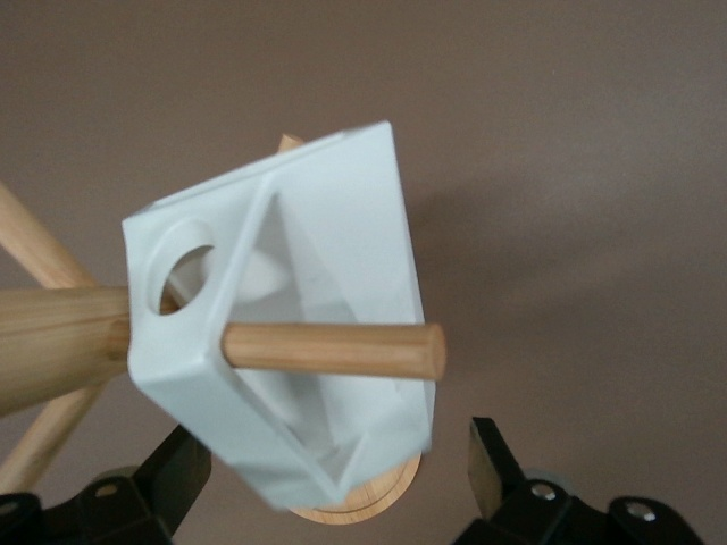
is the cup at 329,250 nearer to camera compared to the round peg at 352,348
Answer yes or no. no
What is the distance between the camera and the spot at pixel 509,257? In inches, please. 14.1 in
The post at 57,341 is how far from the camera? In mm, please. 87 mm
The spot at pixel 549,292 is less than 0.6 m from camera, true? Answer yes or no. yes
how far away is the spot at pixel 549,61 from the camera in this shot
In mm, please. 356 mm
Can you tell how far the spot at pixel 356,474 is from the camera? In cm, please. 11.6 cm
